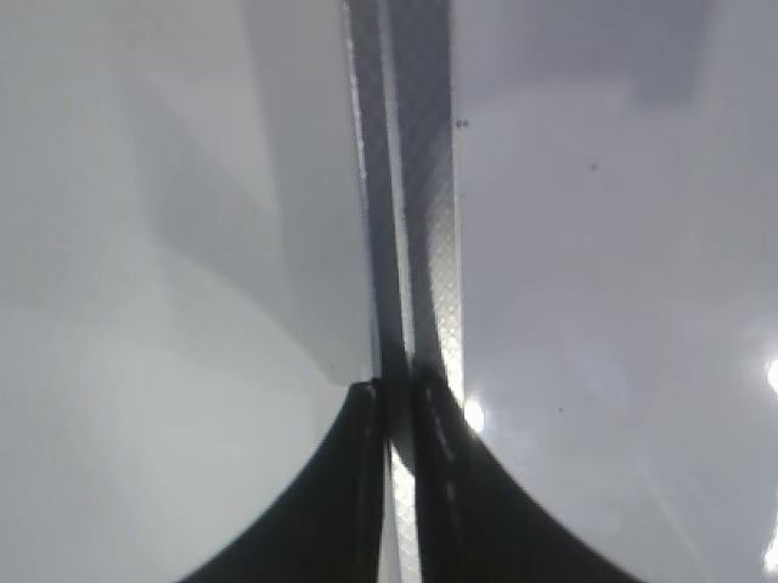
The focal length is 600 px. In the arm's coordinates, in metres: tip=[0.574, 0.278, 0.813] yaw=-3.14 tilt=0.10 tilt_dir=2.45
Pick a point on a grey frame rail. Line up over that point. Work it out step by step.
Grey frame rail: at (419, 182)
Where the gripper would land: (398, 421)
Gap right in the image ≈ 0.003 m
Gap up in the image ≈ 0.053 m
Image right, in the arm's axes = (cos(yaw), sin(yaw)) = (cos(-3.14), sin(-3.14)) = (-1.000, -0.002)
Image up, in the arm's axes = (-sin(yaw), cos(yaw)) = (0.002, -1.000)
Move = gap right * image right + gap up * image up = 0.003 * (-1.000, -0.002) + 0.053 * (0.002, -1.000) = (-0.003, -0.053) m
Target = tip + move = (0.574, 0.278) + (-0.003, -0.053) = (0.571, 0.225) m
Distance to move = sqrt((-0.003)^2 + (-0.053)^2) = 0.053 m
Lined up before moving (within 0.02 m)? 0.053 >= 0.02, so no
